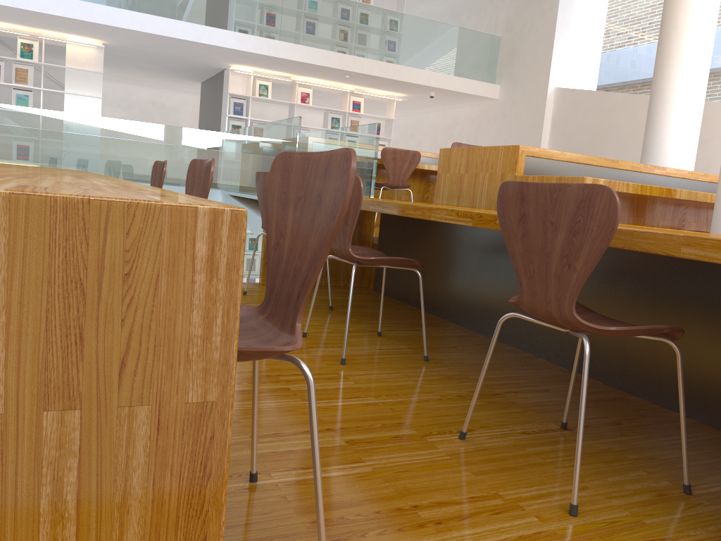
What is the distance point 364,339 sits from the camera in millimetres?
2728

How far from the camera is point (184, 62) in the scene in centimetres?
943

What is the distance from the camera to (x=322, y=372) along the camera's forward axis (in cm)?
217

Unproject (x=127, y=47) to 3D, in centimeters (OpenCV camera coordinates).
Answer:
(-325, -311, 872)

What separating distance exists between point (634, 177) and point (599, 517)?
275 centimetres

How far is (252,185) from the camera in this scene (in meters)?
3.87

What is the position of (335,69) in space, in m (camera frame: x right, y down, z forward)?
(-0.35, -2.85, 8.86)

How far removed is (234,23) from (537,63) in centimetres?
439

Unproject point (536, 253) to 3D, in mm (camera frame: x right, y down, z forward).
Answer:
(411, -39, 1460)

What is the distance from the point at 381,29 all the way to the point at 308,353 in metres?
7.73

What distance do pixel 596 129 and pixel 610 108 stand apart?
0.31 metres

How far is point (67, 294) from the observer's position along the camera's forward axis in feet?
1.42

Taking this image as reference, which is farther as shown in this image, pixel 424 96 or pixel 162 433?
pixel 424 96

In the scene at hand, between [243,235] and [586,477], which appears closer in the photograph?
[243,235]

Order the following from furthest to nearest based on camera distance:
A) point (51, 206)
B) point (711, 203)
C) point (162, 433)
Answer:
point (711, 203)
point (162, 433)
point (51, 206)

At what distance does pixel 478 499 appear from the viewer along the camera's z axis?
1.34 meters

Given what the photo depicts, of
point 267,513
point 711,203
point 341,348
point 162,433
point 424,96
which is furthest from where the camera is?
point 424,96

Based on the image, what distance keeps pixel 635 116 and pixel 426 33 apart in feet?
11.1

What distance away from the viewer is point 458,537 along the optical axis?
1182mm

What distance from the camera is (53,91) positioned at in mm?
8370

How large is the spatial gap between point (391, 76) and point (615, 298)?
7.45 m

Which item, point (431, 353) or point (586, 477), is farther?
point (431, 353)

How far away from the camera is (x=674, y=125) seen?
5.19m
